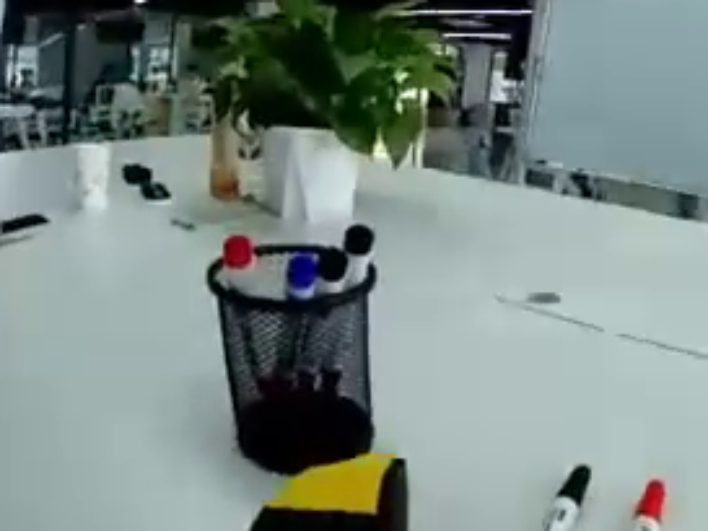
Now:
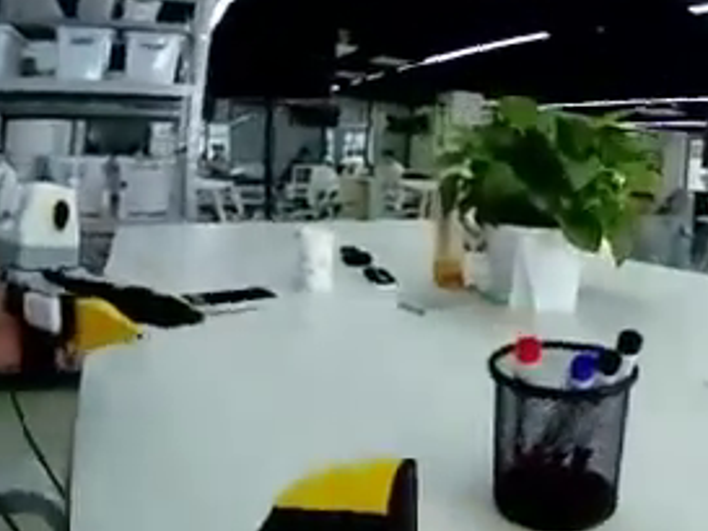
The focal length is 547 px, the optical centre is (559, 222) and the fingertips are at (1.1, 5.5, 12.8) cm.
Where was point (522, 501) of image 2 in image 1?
[266, 437]
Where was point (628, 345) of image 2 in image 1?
[358, 244]
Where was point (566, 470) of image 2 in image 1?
[317, 396]
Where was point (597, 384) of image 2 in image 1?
[320, 292]
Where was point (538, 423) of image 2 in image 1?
[269, 342]
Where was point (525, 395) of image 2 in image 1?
[244, 308]
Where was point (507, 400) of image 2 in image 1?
[229, 316]
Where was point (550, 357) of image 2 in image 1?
[268, 262]
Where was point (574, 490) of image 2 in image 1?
[326, 420]
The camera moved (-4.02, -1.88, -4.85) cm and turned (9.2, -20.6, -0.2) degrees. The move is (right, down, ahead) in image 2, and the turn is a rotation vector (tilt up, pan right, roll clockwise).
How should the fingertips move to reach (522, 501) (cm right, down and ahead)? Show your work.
Same point in image 1: (266, 437)
Lens distortion: too large to triangulate
Depth by eye ~ 29.3 cm
Right of the camera ~ -2.2 cm
Down from the camera ~ 16.5 cm
From the fingertips = (right, down, depth) - fingertips = (-2.2, 16.5, 29.3) - (1.1, 5.5, 12.8) = (-3.3, 11.0, 16.5) cm
If I closed now, would that point be between the fingertips? no
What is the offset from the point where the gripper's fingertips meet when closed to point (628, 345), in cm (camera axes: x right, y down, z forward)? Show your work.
Same point in image 1: (358, 244)
Lens distortion: too large to triangulate
Depth by eye ~ 29.2 cm
Right of the camera ~ 3.8 cm
Down from the camera ~ 6.7 cm
From the fingertips = (right, down, depth) - fingertips = (3.8, 6.7, 29.2) - (1.1, 5.5, 12.8) = (2.7, 1.2, 16.4) cm
If I closed now, would that point be between the fingertips? no
